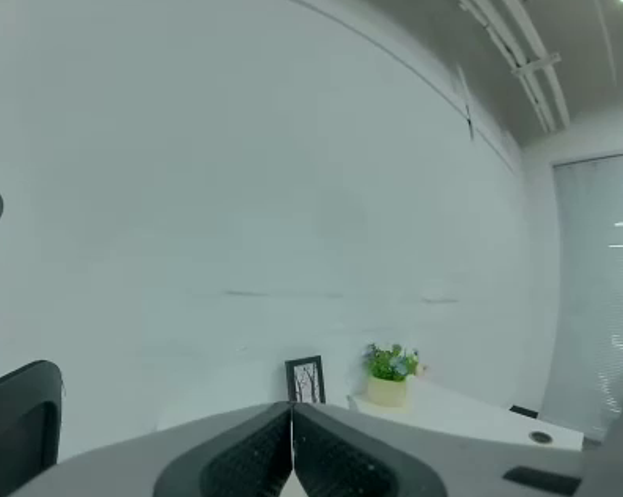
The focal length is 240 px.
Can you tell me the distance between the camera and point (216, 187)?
523 millimetres

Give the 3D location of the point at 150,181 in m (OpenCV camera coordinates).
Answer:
(-0.343, -0.156, 0.450)

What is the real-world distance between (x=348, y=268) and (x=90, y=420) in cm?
75.8

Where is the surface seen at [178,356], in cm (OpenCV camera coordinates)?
(-28.6, 22.6, 42.9)

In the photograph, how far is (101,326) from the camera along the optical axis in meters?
0.36

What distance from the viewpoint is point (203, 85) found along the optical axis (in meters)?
0.53

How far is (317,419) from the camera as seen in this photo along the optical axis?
8.1 centimetres

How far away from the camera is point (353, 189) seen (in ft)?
2.39

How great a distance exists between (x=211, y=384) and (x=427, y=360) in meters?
0.81

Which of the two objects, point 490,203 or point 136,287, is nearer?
point 136,287

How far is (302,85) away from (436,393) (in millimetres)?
1094

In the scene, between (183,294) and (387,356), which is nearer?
(183,294)

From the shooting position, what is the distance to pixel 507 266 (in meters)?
1.42

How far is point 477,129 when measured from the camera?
4.577 feet

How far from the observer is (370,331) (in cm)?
70.2

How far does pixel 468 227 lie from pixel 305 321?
39.57 inches

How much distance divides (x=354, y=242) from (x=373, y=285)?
0.15m

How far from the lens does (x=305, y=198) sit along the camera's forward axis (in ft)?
2.10

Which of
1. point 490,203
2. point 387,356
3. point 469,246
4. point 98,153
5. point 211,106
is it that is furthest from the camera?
point 490,203

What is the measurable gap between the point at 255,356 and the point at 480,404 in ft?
2.41

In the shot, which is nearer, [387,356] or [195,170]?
[195,170]

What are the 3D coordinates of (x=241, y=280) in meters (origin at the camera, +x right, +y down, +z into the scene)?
(-0.160, 0.072, 0.525)

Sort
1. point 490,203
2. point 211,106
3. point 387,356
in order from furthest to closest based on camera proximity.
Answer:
point 490,203 > point 387,356 > point 211,106
